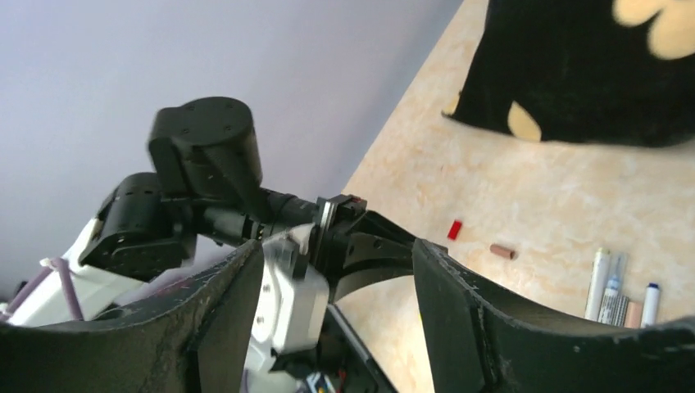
Between pixel x=449, y=119 and pixel x=191, y=327, the one closer to the camera is pixel x=191, y=327.
The vector from pixel x=191, y=327 to pixel x=449, y=119 has a length of 62cm.
From where the picture was taken, pixel x=621, y=232 is about 39cm away.
From the viewpoint, pixel x=465, y=192 is farther than pixel x=172, y=259 by approximately 28cm.
Pixel x=496, y=372 has a depth from the camera of 7cm.
As the crow flies, pixel x=53, y=206 to pixel x=172, y=259 is 49cm.
A string stretched from pixel x=496, y=372 to pixel x=621, y=232 would measure 42cm.
